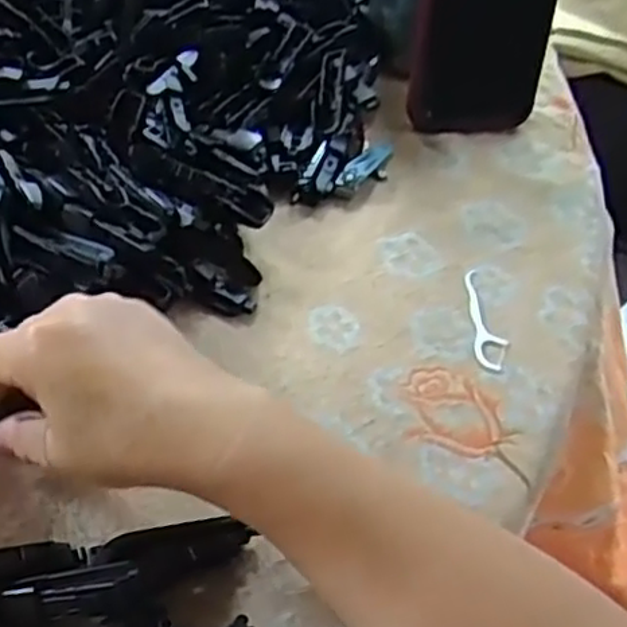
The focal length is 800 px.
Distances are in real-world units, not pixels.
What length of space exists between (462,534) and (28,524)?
0.584 ft

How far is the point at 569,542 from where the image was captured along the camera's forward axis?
0.67 metres

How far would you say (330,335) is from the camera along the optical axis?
1.402 ft

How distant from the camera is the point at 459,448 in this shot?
1.270ft

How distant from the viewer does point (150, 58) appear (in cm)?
49.9

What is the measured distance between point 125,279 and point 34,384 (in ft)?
0.36

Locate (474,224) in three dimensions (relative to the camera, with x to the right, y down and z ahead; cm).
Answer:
(8.8, -4.8, 50.6)

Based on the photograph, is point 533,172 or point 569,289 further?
point 533,172

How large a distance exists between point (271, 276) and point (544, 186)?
0.602 ft

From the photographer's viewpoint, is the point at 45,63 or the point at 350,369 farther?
the point at 45,63

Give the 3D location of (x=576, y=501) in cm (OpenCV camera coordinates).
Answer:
(19.8, 14.7, 64.7)

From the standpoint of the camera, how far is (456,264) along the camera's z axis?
479 mm

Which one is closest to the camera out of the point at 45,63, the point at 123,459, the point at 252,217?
the point at 123,459

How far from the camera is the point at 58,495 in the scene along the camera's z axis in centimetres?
33.5

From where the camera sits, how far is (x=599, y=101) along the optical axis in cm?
156.4

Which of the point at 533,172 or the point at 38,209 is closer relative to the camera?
the point at 38,209

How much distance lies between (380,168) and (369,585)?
0.993ft

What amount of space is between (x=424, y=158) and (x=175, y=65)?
163 mm

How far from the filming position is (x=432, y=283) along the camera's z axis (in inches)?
18.31

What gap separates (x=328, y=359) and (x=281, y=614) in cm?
14.0

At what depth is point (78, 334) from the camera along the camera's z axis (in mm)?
288

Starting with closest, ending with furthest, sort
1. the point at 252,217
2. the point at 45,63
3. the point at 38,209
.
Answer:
the point at 38,209 → the point at 252,217 → the point at 45,63

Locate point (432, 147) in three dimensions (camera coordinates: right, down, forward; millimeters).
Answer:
(69, -99, 553)
